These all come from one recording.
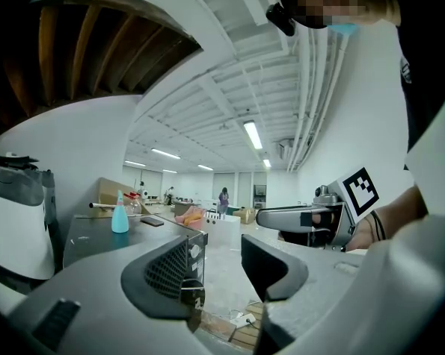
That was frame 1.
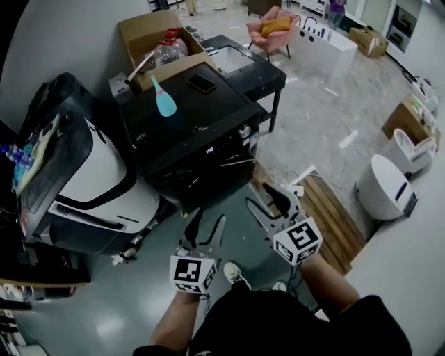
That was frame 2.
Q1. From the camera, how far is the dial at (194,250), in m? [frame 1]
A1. about 0.48 m

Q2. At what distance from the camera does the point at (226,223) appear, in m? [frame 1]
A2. about 3.12 m

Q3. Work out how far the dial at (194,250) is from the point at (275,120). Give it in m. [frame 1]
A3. about 2.73 m

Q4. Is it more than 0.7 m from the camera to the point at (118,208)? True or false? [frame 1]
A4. false

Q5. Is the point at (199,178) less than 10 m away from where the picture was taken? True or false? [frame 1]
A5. true

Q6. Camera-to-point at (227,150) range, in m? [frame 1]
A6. about 4.23 m

